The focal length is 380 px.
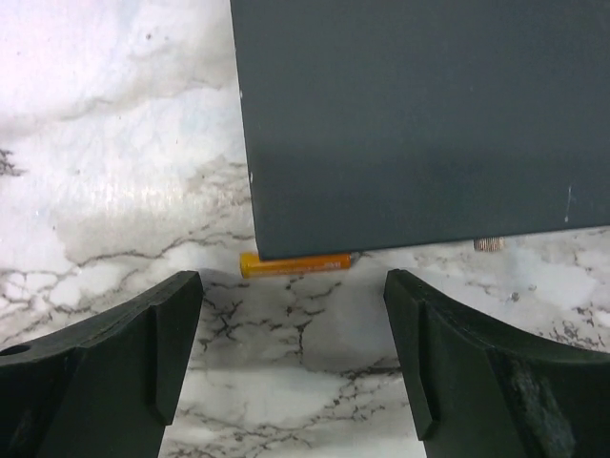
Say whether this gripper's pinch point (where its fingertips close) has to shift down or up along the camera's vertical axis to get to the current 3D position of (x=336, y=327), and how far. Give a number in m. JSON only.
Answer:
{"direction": "down", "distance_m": 0.020}

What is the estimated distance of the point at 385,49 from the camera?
10.6 centimetres

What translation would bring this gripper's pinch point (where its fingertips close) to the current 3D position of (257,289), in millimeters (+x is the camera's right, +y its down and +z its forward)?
(-15, 5, 7)

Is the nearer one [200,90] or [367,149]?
[367,149]

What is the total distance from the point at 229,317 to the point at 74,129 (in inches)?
4.02

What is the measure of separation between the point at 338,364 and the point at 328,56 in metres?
0.12

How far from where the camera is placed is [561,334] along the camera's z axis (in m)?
0.15

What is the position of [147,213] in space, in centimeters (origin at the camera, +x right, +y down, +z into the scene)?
(-6.7, -0.7, 15.6)

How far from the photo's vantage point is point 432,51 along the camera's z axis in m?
0.11

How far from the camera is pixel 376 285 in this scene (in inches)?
6.07

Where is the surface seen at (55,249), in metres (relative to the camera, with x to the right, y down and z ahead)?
(-0.108, 0.008, 0.158)

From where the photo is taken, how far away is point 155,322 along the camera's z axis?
0.10 metres

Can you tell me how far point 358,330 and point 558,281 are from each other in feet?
0.28

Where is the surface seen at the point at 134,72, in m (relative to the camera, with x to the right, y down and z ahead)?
(-0.071, -0.066, 0.153)

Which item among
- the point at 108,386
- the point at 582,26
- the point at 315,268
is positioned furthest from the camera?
the point at 315,268

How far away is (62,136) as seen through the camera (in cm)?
15.6

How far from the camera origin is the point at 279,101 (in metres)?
0.11

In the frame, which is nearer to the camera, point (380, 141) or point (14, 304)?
point (380, 141)

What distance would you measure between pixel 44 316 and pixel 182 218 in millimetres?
75

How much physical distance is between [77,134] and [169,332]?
0.325 ft

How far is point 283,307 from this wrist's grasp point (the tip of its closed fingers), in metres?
0.01

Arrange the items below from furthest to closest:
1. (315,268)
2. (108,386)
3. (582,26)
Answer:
(315,268) → (582,26) → (108,386)

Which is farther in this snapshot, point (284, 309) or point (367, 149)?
point (284, 309)

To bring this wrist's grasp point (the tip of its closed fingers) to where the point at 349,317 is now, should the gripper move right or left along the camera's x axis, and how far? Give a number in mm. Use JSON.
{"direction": "right", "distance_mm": 23}

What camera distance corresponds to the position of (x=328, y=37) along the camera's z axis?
107 mm

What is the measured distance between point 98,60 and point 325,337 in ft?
0.49

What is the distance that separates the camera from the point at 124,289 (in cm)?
15.8
